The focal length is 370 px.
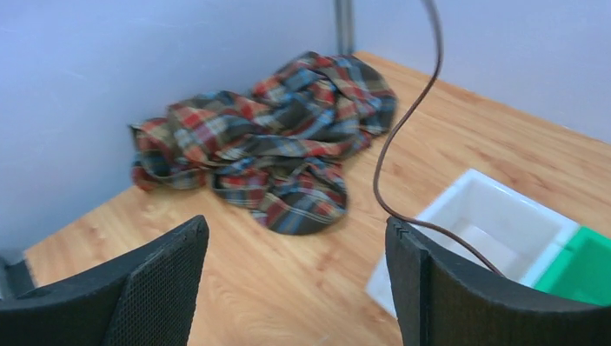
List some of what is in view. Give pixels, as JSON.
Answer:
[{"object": "brown cable", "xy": [392, 136]}]

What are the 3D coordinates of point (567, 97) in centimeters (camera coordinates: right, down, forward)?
(38.9, -11.2, 54.4)

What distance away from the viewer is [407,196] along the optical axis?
1.679 feet

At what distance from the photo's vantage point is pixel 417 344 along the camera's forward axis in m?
0.103

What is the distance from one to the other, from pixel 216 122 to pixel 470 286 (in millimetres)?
488

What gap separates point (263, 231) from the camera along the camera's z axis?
1.641ft

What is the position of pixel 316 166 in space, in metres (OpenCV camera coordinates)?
(0.016, -0.009, 0.514)

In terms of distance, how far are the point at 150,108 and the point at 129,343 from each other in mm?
573

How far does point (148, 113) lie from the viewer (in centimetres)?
60.2

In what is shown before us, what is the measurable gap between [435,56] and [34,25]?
2.003 feet

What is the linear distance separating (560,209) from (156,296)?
1.691 feet

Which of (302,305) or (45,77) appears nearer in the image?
(302,305)

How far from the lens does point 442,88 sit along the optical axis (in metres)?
0.678

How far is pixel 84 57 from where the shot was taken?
0.507 m

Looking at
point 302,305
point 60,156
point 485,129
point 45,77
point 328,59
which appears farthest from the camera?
point 328,59

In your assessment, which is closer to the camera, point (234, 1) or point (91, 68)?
point (91, 68)

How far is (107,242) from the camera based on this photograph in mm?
520

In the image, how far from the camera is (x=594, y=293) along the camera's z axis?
37.4cm
